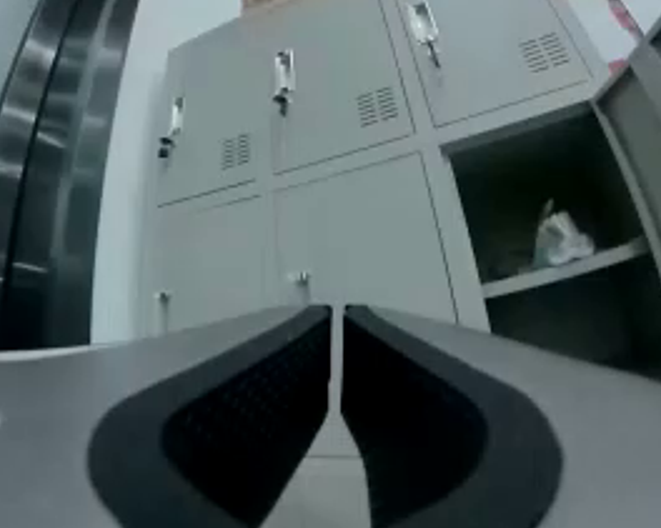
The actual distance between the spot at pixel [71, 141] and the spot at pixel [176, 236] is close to 28.6 centimeters.
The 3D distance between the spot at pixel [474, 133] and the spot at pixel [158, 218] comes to 62.2 centimeters.
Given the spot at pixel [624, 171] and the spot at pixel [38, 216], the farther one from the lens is the spot at pixel [38, 216].
